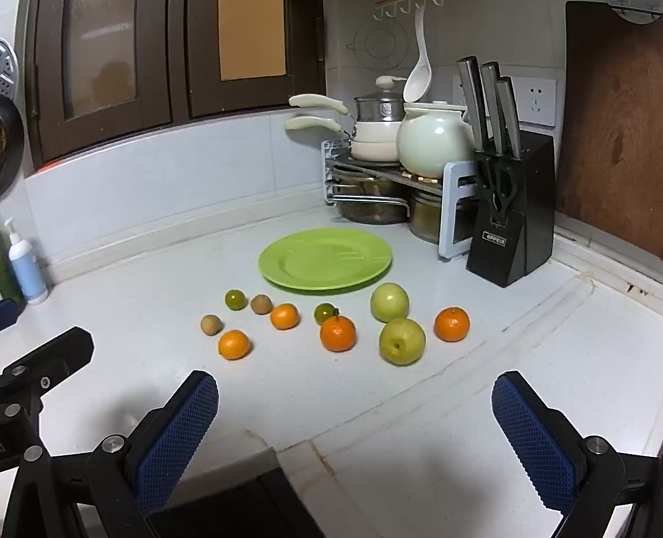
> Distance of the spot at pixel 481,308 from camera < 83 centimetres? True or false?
True
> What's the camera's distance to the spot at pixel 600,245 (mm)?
448 millimetres
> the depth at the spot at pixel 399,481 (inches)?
8.9 inches
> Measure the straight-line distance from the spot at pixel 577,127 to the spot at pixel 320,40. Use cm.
65.9 centimetres
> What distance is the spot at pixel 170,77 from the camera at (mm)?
613 millimetres
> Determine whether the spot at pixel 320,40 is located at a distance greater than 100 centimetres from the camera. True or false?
False
